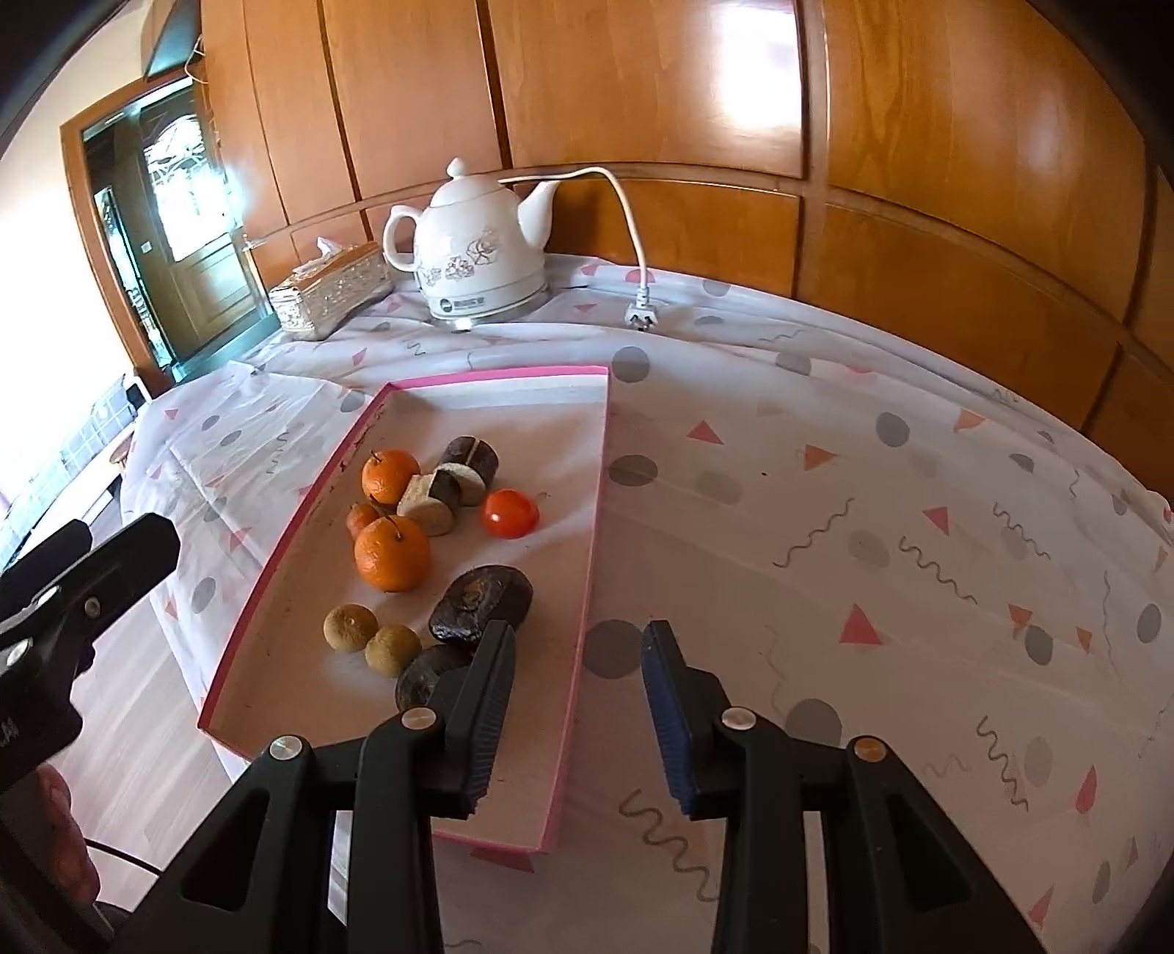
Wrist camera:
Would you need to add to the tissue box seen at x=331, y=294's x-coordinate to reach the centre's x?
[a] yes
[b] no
a
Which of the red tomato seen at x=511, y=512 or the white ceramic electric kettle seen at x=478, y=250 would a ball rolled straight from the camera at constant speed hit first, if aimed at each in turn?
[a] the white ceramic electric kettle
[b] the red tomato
b
